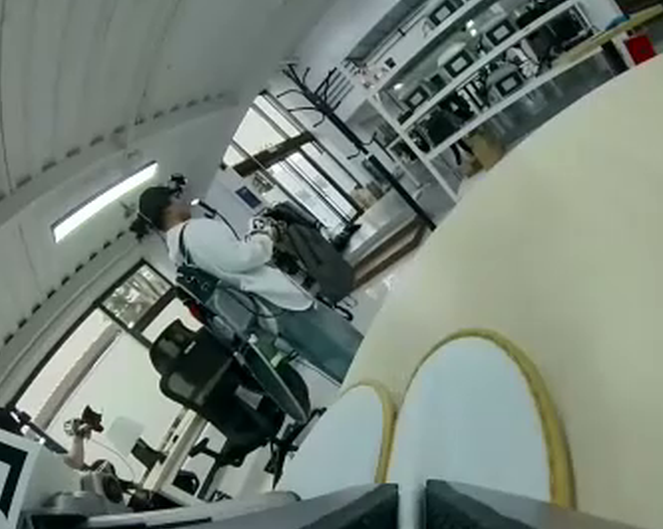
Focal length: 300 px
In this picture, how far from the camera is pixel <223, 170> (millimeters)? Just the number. 5811
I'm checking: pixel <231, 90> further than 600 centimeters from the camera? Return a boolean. false
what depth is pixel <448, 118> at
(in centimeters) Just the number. 278.2
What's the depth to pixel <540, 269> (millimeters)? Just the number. 213
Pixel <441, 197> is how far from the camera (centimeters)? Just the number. 372.6
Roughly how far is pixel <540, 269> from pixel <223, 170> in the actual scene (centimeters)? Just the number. 627.6
